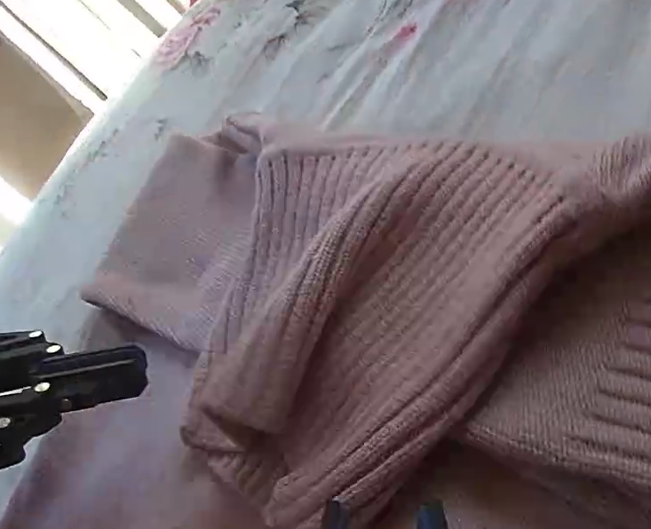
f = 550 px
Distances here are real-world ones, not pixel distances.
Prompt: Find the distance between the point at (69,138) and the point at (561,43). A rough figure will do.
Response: 1159 mm

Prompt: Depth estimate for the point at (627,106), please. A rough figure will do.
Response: 197 mm

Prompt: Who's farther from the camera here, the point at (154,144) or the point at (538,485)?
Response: the point at (154,144)

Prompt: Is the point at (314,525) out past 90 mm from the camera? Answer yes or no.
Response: yes

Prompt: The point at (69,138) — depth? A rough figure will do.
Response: 1143 mm

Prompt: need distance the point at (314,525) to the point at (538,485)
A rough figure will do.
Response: 79 mm

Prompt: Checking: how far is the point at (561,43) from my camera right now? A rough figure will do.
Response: 240 mm

